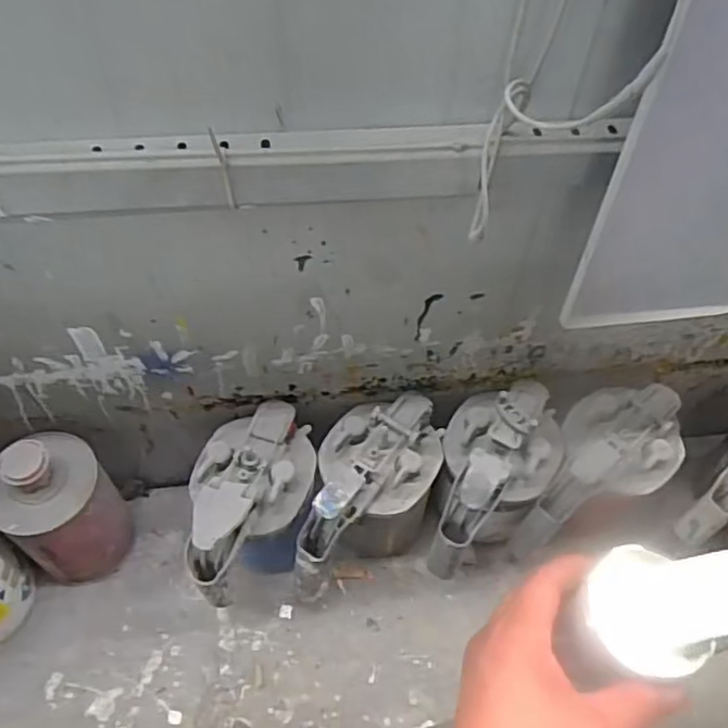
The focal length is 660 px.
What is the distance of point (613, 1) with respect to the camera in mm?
375

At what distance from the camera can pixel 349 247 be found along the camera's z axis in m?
0.505

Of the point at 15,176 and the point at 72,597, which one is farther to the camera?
the point at 72,597

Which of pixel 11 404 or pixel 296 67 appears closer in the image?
pixel 296 67

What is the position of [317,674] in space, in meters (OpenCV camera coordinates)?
(-0.045, 0.302, 0.648)

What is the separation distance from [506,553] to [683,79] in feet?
1.661

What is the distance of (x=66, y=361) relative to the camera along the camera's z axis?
0.567m

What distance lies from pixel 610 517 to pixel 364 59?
569 mm

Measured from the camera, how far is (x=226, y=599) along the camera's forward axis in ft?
1.985

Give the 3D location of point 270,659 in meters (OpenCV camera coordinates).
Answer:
(-0.093, 0.292, 0.658)

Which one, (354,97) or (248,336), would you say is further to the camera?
(248,336)

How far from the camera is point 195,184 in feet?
1.298

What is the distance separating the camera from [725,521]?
642mm

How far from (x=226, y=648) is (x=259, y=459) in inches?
8.37

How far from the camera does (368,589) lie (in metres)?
0.699

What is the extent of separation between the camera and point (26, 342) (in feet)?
1.772

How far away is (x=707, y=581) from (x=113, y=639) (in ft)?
1.858

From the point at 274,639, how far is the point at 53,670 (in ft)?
0.700

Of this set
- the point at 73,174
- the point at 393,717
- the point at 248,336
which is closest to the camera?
the point at 73,174

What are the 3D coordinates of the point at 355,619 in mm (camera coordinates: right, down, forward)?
(-8, 262, 681)

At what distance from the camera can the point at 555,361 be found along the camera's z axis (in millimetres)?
663

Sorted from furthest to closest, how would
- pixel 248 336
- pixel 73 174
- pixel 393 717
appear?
pixel 393 717 → pixel 248 336 → pixel 73 174

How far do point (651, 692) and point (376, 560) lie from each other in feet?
1.378
